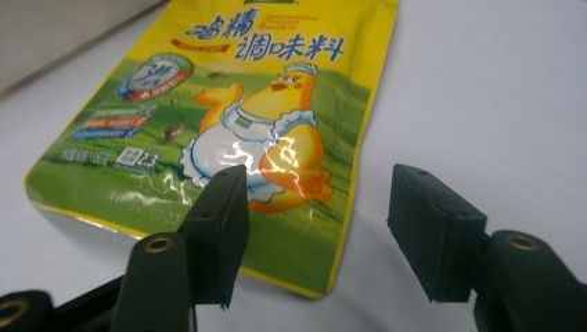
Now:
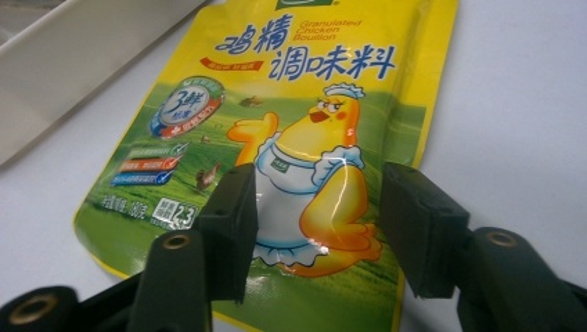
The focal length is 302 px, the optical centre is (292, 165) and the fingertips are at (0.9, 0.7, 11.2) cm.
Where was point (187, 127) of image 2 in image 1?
[156, 93]
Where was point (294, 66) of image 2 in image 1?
[259, 49]
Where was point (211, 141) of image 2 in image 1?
[180, 104]
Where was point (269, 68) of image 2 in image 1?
[235, 50]
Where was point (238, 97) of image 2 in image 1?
[206, 71]
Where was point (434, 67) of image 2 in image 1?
[376, 60]
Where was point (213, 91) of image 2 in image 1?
[183, 65]
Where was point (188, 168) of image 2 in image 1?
[157, 124]
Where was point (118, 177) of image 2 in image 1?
[81, 133]
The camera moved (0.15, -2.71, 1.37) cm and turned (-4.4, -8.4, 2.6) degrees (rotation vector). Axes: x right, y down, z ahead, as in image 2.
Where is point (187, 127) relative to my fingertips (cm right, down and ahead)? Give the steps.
Match in image 1: (156, 93)
Lens distortion: small
Corrected for the turn = (156, 93) rotated by (4.4, 8.4, -2.6) degrees = (201, 78)
Parallax in y = 78 - 127 = -49 px
Pixels from centre = 78 - 165 = -87 px
Depth = (focal length × move down - pixels from centre × move ahead) / parallax = (302 × (-2.71) - (-87) × 1.37) / (-49) = (-818.42 - (-119.19)) / (-49) = -699.23 / (-49) = 14.3 cm
Right of the camera = (x - centre x) × depth / focal length = (187 - 292) × 14.3 / 302 = -5.0 cm
Down from the camera = (y - centre y) × depth / focal length = (127 - 165) × 14.3 / 302 = -1.8 cm
From the fingertips = (right, down, depth) - fingertips = (-5.0, -1.8, 14.3) - (0.9, 0.7, 11.2) = (-5.9, -2.5, 3.1) cm
Would closing now pinch that exact spot? no
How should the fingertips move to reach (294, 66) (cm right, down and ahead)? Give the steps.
Match in image 1: (259, 49)
Lens distortion: small
Corrected for the turn = (259, 49) rotated by (4.4, 8.4, -2.6) degrees = (297, 23)
Parallax in y = 23 - 66 = -43 px
Pixels from centre = 23 - 165 = -142 px
Depth = (focal length × move down - pixels from centre × move ahead) / parallax = (302 × (-2.71) - (-142) × 1.37) / (-43) = (-818.42 - (-194.54)) / (-43) = -623.88 / (-43) = 14.5 cm
Right of the camera = (x - centre x) × depth / focal length = (294 - 292) × 14.5 / 302 = 0.1 cm
Down from the camera = (y - centre y) × depth / focal length = (66 - 165) × 14.5 / 302 = -4.8 cm
From the fingertips = (right, down, depth) - fingertips = (0.1, -4.8, 14.5) - (0.9, 0.7, 11.2) = (-0.8, -5.5, 3.3) cm
Would closing now pinch that exact spot? no
